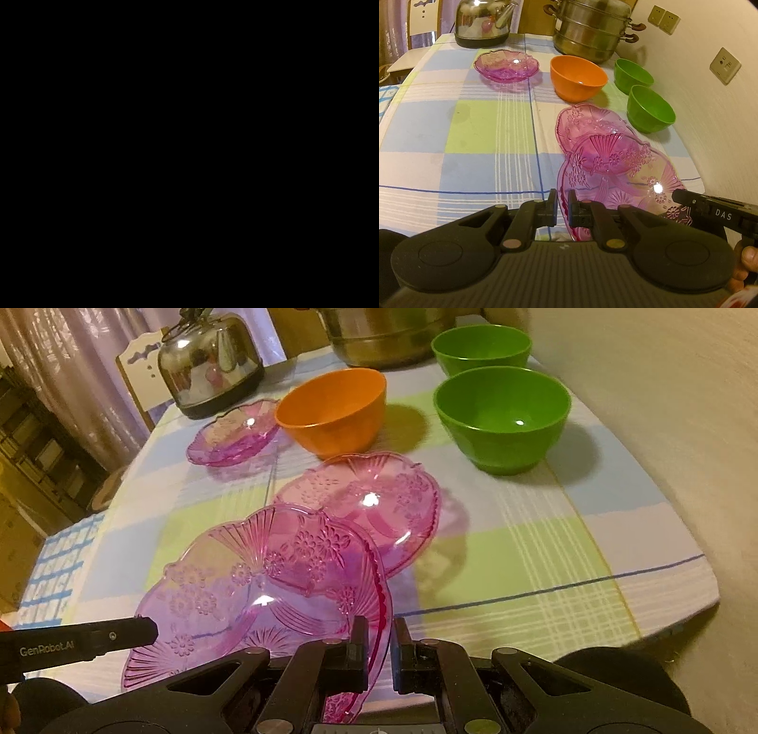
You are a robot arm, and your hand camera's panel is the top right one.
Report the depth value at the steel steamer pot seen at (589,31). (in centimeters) 49 centimeters
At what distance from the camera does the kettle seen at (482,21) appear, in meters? 0.43 meters
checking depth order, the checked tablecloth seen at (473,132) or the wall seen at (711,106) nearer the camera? The checked tablecloth
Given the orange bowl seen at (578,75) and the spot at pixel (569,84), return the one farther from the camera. The orange bowl seen at (578,75)
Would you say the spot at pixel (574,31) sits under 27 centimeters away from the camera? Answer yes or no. No
